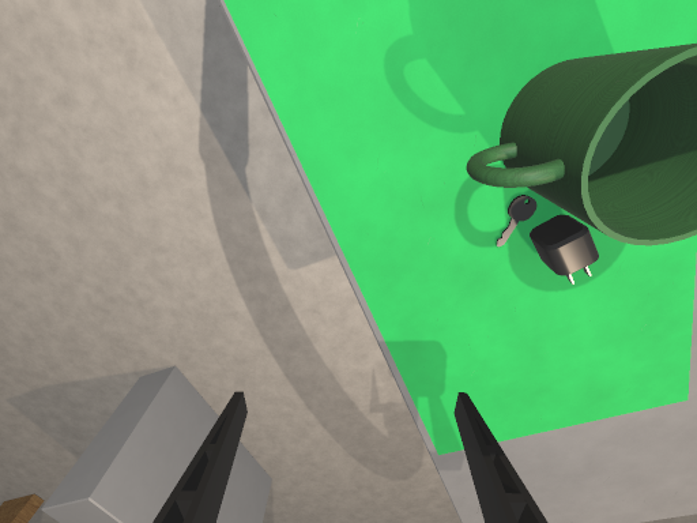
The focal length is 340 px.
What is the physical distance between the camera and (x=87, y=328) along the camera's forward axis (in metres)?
1.323

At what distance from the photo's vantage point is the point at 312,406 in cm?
149.7

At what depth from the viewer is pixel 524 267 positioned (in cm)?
28.6

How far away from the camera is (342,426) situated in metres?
1.556

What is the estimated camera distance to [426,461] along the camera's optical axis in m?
1.658

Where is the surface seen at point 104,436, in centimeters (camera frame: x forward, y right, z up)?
(117.0, -85.3, -61.0)

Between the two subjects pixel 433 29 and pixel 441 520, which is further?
pixel 441 520

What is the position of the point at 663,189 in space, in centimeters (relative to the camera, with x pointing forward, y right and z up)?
(19.1, 18.0, 4.1)

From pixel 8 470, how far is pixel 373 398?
2021mm

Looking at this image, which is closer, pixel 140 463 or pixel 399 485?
pixel 140 463

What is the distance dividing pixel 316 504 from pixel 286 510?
0.607 feet

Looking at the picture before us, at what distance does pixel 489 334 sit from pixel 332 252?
33.33 inches

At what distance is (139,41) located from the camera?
0.871m

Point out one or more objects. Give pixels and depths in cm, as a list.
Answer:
- key (517, 214): 26.1 cm
- mug (629, 153): 22.4 cm
- plug (564, 245): 23.5 cm

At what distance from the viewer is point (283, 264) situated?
3.826 feet

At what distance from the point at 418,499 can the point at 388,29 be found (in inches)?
85.80

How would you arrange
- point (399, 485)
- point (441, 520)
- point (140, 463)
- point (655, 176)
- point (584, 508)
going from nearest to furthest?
1. point (655, 176)
2. point (584, 508)
3. point (140, 463)
4. point (399, 485)
5. point (441, 520)

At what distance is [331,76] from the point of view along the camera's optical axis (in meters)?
0.223
